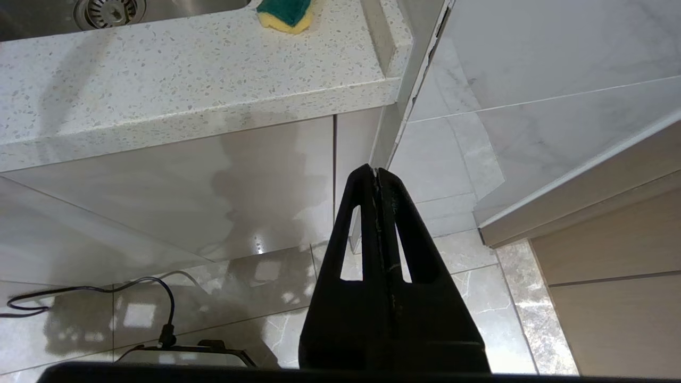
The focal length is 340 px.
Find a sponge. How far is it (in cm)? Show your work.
Location: (289, 23)
Edge pixels: (258, 17), (312, 17)
Size in pixels = 312 - 258 = 54 px
True size ≈ 4.5 cm
Depth = focal length × true size / size in pixels = 340 × 4.5 / 54 = 28.3 cm
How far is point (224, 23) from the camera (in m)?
0.295
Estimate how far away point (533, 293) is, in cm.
95.6
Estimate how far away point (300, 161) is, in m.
0.430
